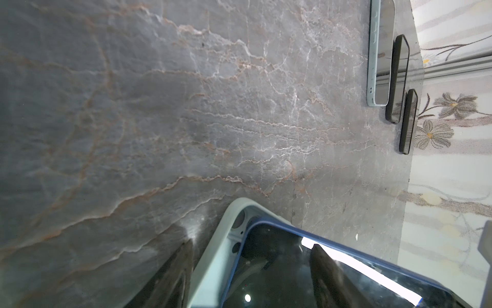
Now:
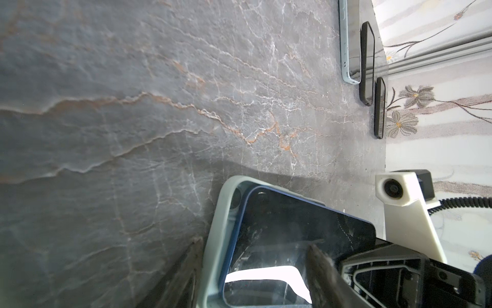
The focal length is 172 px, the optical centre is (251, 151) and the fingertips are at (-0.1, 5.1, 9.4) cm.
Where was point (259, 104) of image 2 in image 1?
[278, 156]
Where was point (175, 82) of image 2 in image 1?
[205, 160]
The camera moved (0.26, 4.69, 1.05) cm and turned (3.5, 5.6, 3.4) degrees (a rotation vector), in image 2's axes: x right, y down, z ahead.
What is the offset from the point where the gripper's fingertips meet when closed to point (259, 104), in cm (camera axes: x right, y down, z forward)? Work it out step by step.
In image 1: (278, 156)
Lens distortion: small
With the camera's turn undone = (278, 156) rotated by (-3.5, -5.6, -3.4) degrees = (262, 165)
Parallax in y = 165 − 104 = 61 px
Pixels from centre = 165 − 151 = 14 px
Depth = (focal length × move down − pixels from centre × move ahead) / parallax = (172 × 4.69 − 14 × 1.05) / 61 = (806.68 − 14.7) / 61 = 791.98 / 61 = 13.0 cm
Right of the camera ≈ 0.6 cm
Down from the camera ≈ -3.4 cm
From the fingertips = (right, down, depth) − fingertips = (0.6, -3.4, 13.0) − (-0.1, 5.1, 9.4) = (0.7, -8.5, 3.6) cm
Between the fingers? no
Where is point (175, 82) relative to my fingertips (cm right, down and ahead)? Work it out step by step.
In image 1: (205, 160)
Lens distortion: small
With the camera's turn undone = (205, 160) rotated by (-3.5, -5.6, -3.4) degrees = (187, 174)
Parallax in y = 174 − 82 = 92 px
Pixels from centre = 174 − 151 = 23 px
Depth = (focal length × move down − pixels from centre × move ahead) / parallax = (172 × 4.69 − 23 × 1.05) / 92 = (806.68 − 24.15) / 92 = 782.53 / 92 = 8.5 cm
Right of the camera ≈ -3.8 cm
Down from the camera ≈ -3.2 cm
From the fingertips = (right, down, depth) − fingertips = (-3.8, -3.2, 8.5) − (-0.1, 5.1, 9.4) = (-3.7, -8.3, -0.9) cm
Between the fingers? no
